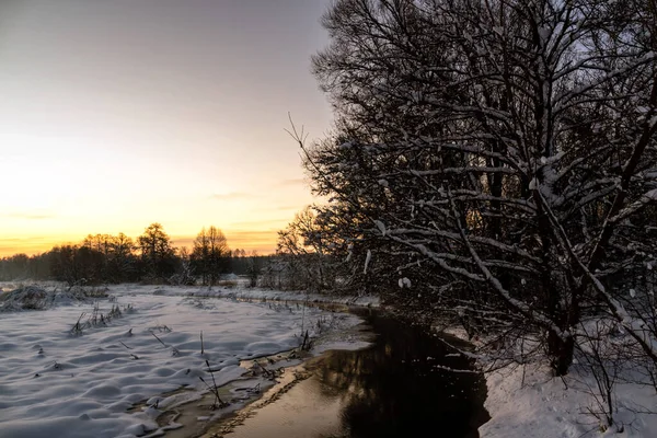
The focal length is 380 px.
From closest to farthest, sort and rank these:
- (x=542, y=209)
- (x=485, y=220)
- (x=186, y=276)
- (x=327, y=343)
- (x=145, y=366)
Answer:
(x=542, y=209) < (x=485, y=220) < (x=145, y=366) < (x=327, y=343) < (x=186, y=276)

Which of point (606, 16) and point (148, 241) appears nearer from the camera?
point (606, 16)

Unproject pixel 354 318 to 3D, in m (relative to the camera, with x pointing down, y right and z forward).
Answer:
(4.72, 1.22, 18.27)

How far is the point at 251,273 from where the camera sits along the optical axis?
4228cm

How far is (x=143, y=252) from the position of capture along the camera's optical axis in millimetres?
64250

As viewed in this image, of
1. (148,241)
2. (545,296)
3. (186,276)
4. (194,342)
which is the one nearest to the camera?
(545,296)

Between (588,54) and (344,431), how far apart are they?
656cm

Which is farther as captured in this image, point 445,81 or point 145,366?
point 145,366

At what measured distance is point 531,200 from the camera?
15.9 ft

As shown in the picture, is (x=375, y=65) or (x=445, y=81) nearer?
(x=445, y=81)

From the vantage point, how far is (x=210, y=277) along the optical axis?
2026 inches

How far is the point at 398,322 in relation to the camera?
55.1ft

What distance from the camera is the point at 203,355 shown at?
31.1 feet

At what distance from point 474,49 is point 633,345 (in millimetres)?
3743

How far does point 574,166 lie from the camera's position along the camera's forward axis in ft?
15.5

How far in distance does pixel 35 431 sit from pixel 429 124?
653 centimetres

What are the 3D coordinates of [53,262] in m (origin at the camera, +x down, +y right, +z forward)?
(7.94, -50.53, 70.44)

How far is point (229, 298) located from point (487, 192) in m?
24.0

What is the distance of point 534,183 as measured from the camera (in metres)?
3.14

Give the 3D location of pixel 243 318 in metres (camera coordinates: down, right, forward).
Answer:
(4.10, -3.51, 15.87)

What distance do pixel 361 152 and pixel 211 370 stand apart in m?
6.05

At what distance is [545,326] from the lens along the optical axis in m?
4.23

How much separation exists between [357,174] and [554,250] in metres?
2.68
